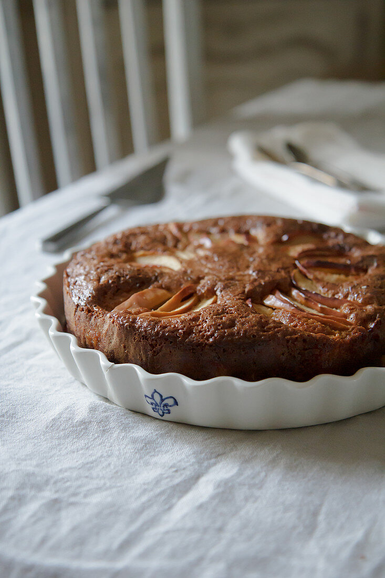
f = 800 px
measured depth of the cake server @ (119,195) (mm): 781
